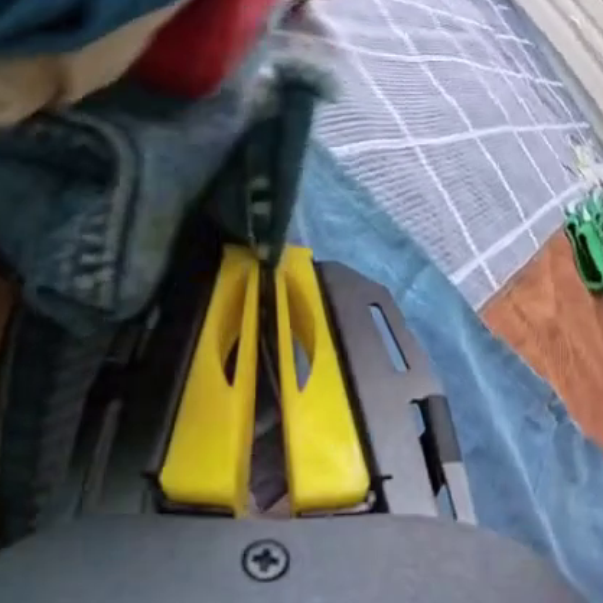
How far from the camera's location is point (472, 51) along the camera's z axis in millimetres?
1058

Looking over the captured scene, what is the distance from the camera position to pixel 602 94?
1.463 meters

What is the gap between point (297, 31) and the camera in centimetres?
59.1

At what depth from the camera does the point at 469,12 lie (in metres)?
1.231

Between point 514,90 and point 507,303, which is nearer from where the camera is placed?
point 507,303

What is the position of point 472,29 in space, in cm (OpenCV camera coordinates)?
(62.6, -92.9, 115.4)

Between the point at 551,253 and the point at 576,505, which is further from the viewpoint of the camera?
the point at 551,253

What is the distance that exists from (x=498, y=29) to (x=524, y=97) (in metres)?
0.476

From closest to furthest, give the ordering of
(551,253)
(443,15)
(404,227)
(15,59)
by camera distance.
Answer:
(15,59), (404,227), (551,253), (443,15)

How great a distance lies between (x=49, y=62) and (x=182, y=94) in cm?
10.6

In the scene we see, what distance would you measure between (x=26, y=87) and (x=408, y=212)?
54.3 cm

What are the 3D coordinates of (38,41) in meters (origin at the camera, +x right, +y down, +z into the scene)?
(-0.077, -0.074, 0.086)

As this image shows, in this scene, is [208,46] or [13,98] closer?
[13,98]

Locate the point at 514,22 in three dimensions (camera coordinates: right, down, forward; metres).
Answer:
(1.056, -1.286, 1.497)

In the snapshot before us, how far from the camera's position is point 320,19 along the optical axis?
2.164 feet

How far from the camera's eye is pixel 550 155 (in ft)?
3.621

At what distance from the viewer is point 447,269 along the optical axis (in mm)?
591

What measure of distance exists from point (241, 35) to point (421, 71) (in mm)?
769

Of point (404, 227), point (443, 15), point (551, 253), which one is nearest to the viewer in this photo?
point (404, 227)

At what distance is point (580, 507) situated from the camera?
0.584 meters

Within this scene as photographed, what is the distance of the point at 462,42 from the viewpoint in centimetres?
104.1

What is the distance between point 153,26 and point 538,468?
2.268 feet

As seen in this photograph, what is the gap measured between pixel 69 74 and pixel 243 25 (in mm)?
121
